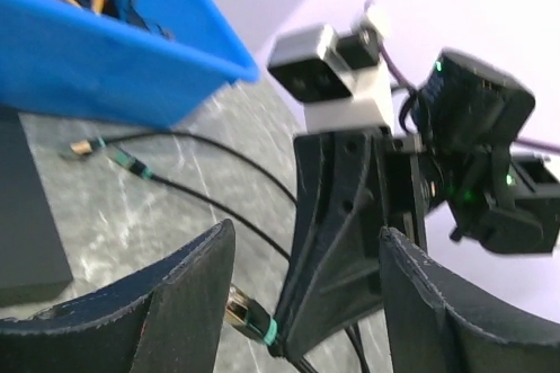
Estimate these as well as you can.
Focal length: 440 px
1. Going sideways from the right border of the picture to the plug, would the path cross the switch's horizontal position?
No.
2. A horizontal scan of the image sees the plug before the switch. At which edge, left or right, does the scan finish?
Left.
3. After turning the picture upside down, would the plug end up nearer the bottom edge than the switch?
No.
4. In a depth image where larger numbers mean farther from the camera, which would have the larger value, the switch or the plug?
The switch.
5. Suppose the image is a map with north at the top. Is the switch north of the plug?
Yes.
